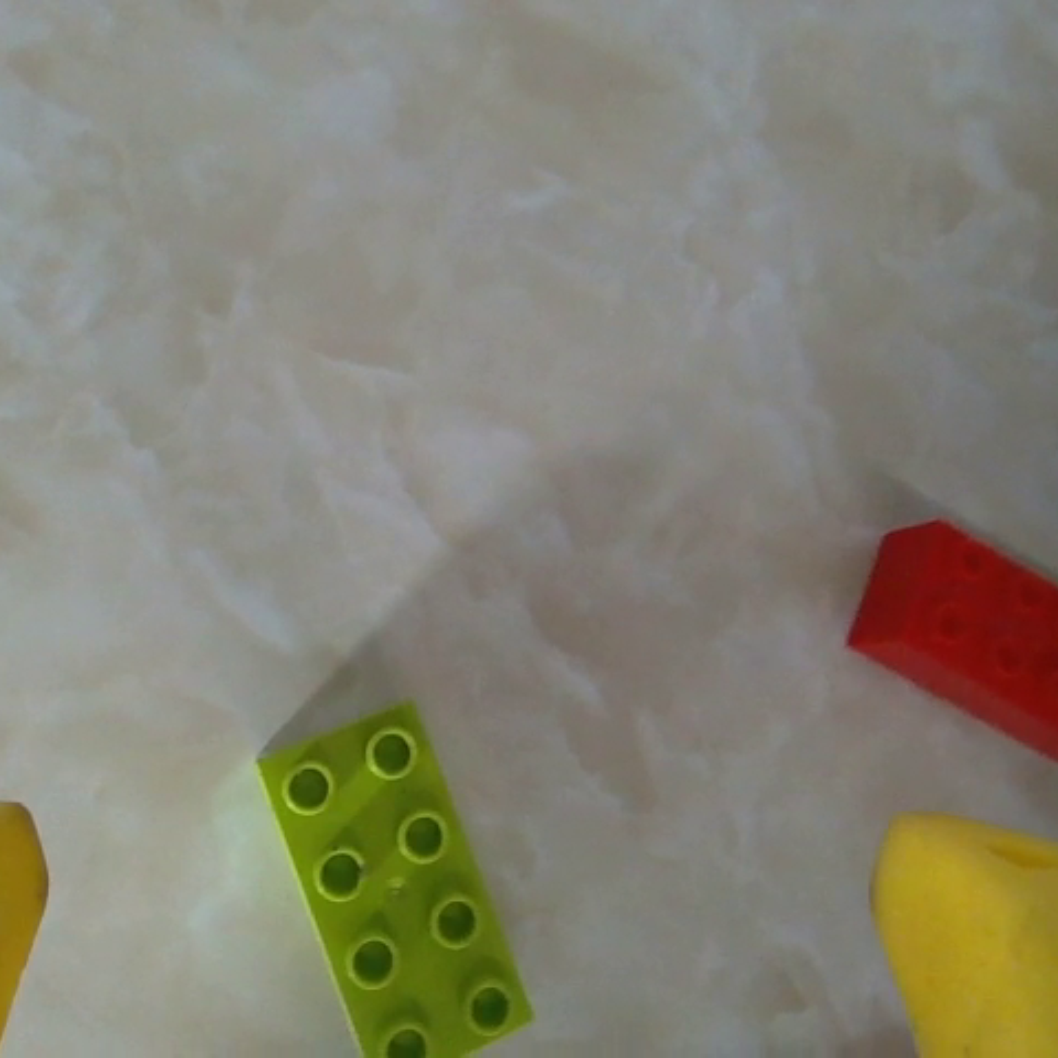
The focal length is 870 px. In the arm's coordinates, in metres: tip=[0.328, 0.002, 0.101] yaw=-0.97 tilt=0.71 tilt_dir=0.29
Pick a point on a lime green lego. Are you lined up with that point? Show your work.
Lime green lego: pixel (373, 836)
Spot straight below the gripper: (361, 801)
Error right in the image ≈ 0.002 m
Error up in the image ≈ -0.006 m
Image right, in the arm's axes = (cos(yaw), sin(yaw)) = (cos(-0.97), sin(-0.97)) = (0.565, -0.825)
Image up, in the arm's axes = (-sin(yaw), cos(yaw)) = (0.825, 0.565)
Move = error right * image right + error up * image up = 0.002 * (0.565, -0.825) + (-0.006) * (0.825, 0.565) = (-0.004, -0.005) m
Goal = tip + move = (0.328, 0.002) + (-0.004, -0.005) = (0.324, -0.003) m
Length of the move = sqrt((-0.004)^2 + (-0.005)^2) = 0.006 m
Lined up (within 0.02 m)? 0.006 < 0.02, so yes
